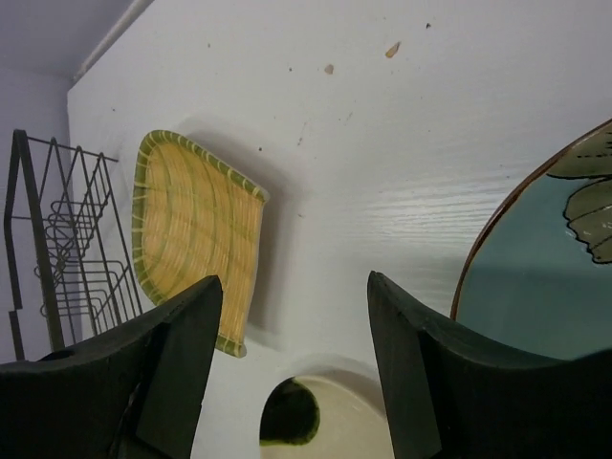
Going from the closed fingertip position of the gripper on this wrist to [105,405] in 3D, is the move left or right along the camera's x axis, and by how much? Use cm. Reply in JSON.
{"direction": "left", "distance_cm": 2.9}

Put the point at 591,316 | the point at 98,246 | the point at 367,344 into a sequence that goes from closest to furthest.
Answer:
the point at 591,316 → the point at 367,344 → the point at 98,246

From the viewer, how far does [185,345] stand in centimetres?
10.4

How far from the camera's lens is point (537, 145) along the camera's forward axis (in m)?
0.150

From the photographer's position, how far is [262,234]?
0.946ft

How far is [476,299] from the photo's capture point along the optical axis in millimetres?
154

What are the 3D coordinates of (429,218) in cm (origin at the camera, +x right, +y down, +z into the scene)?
(6.0, -0.7, 18.7)

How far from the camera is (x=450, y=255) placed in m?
0.179

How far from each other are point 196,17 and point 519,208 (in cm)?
34.0

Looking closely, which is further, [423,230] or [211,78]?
[211,78]

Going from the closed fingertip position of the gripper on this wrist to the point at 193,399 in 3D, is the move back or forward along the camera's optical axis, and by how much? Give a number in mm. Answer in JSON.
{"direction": "back", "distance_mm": 38}

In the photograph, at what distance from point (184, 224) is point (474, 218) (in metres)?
0.278

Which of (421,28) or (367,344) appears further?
(367,344)

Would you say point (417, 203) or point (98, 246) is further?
point (98, 246)

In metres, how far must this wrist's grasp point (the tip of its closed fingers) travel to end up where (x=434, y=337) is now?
0.074

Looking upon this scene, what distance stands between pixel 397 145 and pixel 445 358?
14.8cm

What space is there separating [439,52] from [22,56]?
0.760 metres

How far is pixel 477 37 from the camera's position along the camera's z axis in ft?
0.543

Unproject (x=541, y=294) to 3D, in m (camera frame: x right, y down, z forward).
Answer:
(0.090, 0.024, 0.144)

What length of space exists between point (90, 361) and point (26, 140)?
484mm

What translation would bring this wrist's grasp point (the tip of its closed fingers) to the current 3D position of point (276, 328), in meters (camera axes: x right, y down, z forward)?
(-0.018, 0.052, 0.131)

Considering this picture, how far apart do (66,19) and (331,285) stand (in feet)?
1.894

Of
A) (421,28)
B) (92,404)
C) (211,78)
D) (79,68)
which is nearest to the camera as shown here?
(92,404)

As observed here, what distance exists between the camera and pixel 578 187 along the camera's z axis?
12.8cm

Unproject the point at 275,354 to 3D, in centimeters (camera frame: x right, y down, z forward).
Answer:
(-2.4, 9.1, 28.3)

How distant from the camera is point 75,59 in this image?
66.0 centimetres

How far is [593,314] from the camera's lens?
135 mm
